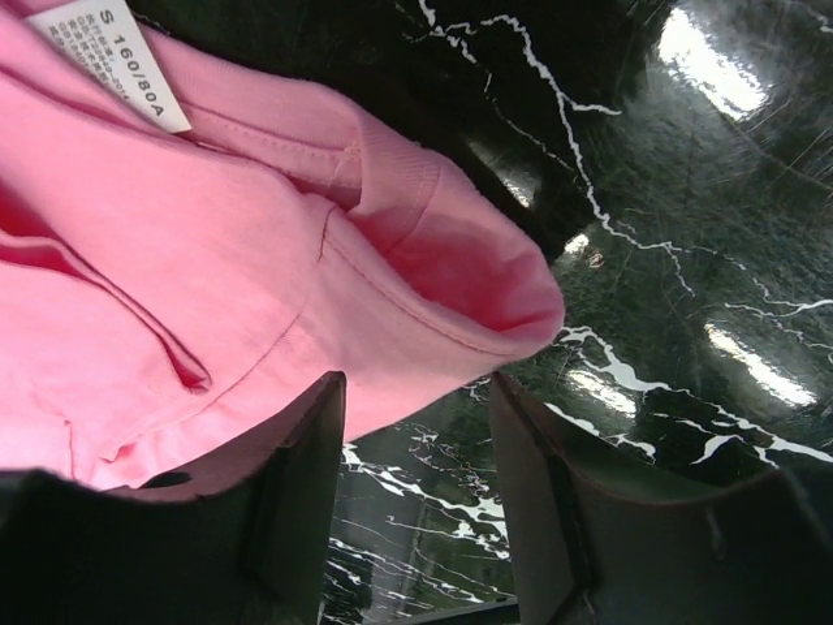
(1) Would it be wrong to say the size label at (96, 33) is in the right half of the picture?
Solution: yes
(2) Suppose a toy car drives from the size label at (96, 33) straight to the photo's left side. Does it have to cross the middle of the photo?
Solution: no
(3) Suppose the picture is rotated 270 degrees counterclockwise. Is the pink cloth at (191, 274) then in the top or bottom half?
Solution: top
